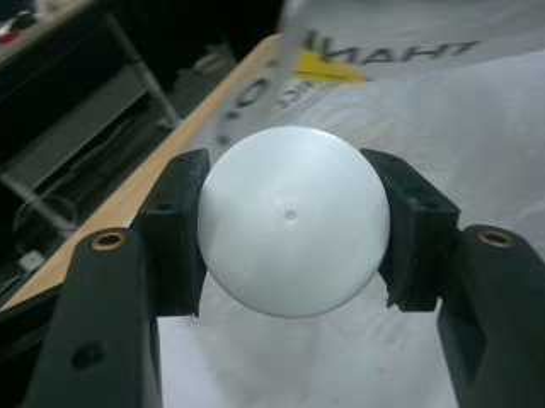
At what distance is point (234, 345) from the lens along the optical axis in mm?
276

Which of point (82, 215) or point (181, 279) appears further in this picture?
point (82, 215)

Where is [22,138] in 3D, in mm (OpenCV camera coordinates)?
(-985, -259, 1431)

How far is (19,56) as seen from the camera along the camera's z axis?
35.47 inches

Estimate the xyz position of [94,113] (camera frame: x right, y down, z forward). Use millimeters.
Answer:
(-796, -408, 1632)

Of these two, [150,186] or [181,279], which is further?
[150,186]

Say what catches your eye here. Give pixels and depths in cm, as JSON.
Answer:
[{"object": "smooth white dome", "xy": [293, 221], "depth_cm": 8.5}]

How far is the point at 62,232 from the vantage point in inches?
61.42

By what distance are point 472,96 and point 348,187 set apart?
1.130 ft

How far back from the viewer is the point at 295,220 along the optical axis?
0.085 m

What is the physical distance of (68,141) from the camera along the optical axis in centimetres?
157.2

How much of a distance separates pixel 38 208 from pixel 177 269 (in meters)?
1.673

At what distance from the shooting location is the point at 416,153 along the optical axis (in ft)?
1.116

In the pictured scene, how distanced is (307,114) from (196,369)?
11.57 inches

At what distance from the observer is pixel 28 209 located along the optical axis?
149.6cm

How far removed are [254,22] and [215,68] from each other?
0.840 meters

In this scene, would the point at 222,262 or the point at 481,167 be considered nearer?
the point at 222,262

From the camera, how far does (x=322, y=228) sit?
8.5 cm
